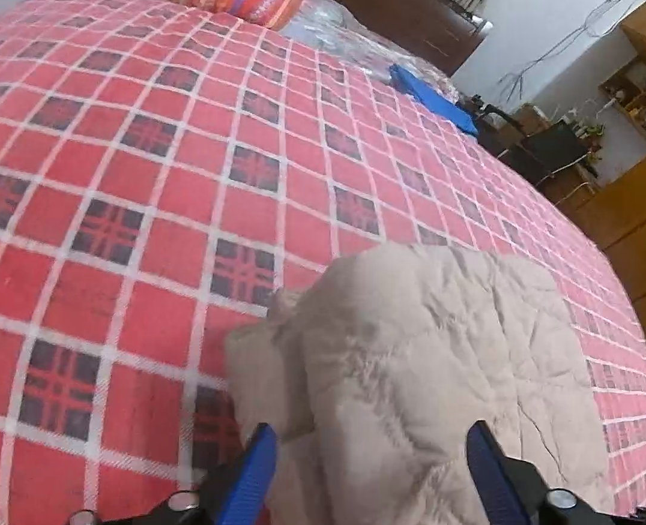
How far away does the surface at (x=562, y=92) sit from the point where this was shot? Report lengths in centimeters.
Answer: 242.7 cm
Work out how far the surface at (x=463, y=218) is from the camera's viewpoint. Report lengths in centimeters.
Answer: 42.3 cm
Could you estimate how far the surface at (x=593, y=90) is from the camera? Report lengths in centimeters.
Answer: 233.3 cm
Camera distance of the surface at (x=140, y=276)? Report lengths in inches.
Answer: 7.8 in
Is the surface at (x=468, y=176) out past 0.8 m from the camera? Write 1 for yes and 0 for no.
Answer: 0
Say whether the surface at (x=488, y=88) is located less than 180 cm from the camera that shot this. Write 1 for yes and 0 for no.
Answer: 0
